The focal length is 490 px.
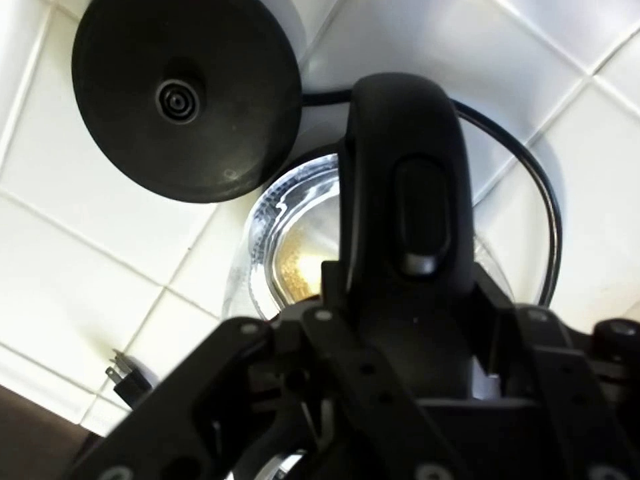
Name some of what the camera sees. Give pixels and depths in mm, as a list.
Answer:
- handle (403,134): 168 mm

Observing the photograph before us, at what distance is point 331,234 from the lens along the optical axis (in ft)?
1.066

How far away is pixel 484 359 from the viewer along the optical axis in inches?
5.65

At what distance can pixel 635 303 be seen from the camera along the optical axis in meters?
0.378

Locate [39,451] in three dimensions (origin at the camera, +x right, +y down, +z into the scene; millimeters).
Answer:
(-1166, 878, 2008)

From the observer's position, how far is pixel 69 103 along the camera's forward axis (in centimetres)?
34.4

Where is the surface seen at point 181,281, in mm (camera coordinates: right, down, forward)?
(-116, 35, 407)

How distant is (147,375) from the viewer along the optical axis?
1.500 ft

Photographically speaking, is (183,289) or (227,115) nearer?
(227,115)

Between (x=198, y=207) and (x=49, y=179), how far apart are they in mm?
117

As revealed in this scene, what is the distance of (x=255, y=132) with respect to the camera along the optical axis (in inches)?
12.63

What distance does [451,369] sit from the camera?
152 millimetres

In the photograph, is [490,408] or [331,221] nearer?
[490,408]

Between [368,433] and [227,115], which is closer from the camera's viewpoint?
[368,433]

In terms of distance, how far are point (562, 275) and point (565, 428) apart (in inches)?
12.87

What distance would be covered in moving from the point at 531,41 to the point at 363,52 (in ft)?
0.334

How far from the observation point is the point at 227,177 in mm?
338
